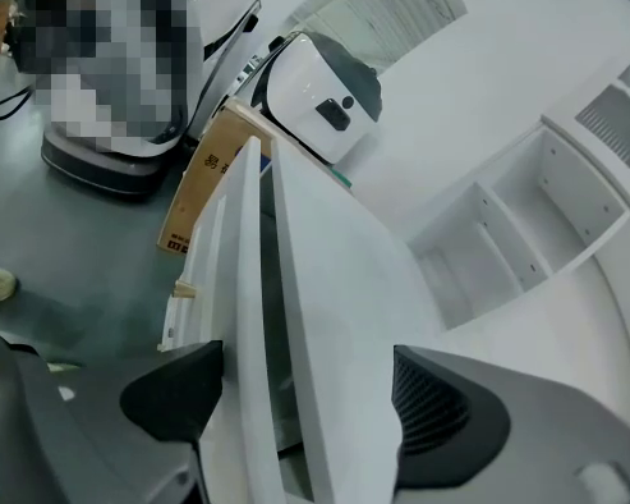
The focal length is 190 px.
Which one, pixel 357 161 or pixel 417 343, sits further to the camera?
pixel 357 161

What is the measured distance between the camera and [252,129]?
0.45m

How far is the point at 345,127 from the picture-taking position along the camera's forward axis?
0.76 meters

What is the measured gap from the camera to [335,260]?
0.596ft

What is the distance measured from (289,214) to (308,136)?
736 millimetres

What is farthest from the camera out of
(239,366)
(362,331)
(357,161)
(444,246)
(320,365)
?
(357,161)

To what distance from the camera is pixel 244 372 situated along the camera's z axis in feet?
0.23

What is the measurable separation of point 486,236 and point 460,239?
0.262 ft

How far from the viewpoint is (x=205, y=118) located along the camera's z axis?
1020 millimetres

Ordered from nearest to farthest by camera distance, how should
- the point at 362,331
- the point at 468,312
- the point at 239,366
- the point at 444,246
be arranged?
the point at 239,366, the point at 362,331, the point at 468,312, the point at 444,246

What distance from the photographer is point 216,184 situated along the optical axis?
55.1 cm

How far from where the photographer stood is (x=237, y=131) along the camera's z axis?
444 mm

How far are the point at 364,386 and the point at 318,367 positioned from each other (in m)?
0.05

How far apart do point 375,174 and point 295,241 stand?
2.738ft

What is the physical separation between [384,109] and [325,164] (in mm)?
560

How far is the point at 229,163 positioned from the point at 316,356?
0.57 metres

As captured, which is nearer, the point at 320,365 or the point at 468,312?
the point at 320,365

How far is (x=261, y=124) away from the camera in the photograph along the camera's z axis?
1.520ft

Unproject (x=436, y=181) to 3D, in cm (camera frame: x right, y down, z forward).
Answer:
(45.1, -26.4, 63.1)

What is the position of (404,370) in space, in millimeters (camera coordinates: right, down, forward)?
(38, 50, 71)

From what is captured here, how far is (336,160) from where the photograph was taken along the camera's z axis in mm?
903

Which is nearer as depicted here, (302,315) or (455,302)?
(302,315)

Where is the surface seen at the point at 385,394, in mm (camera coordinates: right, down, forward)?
(59, 119, 134)
